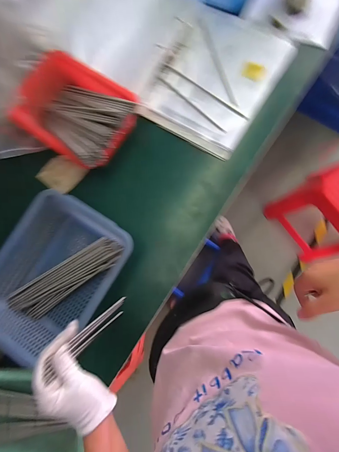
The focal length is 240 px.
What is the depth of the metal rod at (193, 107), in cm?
56.7
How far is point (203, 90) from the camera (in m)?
0.56
